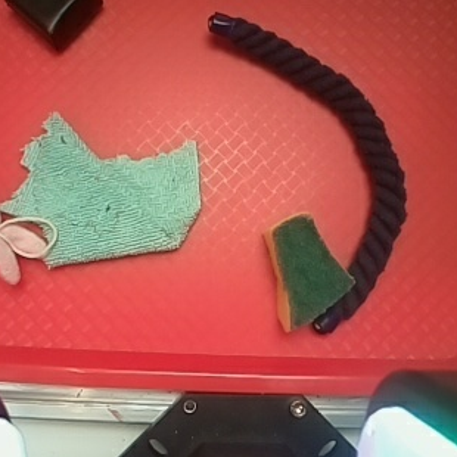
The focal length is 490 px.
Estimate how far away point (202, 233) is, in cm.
28.8
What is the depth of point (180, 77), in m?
0.30
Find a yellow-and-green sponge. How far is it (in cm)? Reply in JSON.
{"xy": [305, 269], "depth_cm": 27.3}
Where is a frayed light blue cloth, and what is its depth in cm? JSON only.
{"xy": [114, 195], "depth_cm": 28.6}
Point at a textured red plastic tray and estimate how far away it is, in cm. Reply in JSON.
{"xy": [167, 326], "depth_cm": 28.5}
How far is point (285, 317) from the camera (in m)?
0.28
